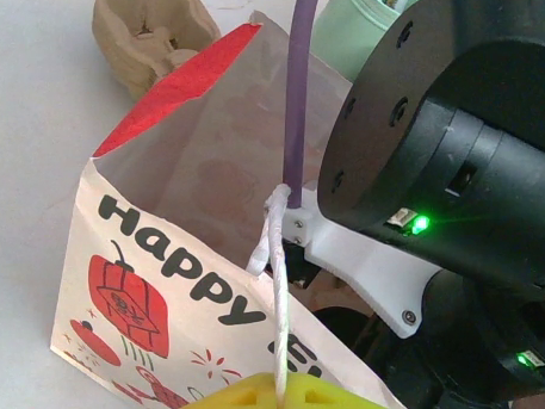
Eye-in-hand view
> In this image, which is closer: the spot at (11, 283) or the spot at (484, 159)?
the spot at (484, 159)
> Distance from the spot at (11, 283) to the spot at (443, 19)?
about 36.6 cm
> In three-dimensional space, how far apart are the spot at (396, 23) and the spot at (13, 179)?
about 37.3 cm
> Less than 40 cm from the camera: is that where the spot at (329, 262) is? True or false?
true
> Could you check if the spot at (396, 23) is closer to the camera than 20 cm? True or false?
true
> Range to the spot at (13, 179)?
about 39.5 cm
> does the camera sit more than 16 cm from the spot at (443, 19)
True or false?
false
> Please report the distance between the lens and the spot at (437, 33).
about 9.0 cm
